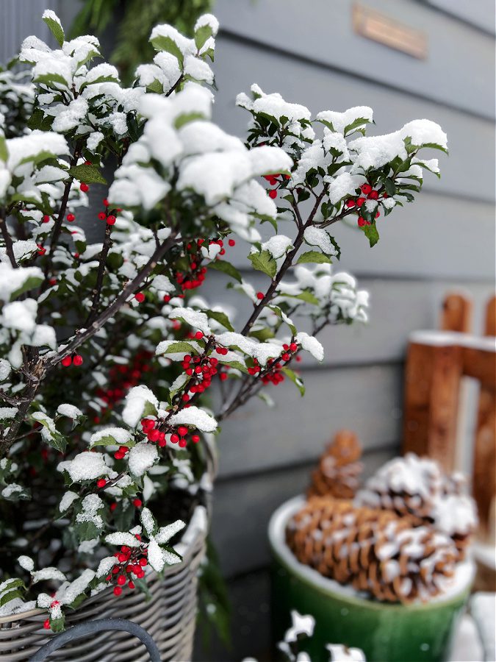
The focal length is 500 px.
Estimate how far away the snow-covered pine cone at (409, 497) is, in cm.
100.3
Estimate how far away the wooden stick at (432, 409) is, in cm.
127.2
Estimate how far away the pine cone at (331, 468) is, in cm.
109.1
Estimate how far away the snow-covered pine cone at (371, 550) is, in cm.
85.1
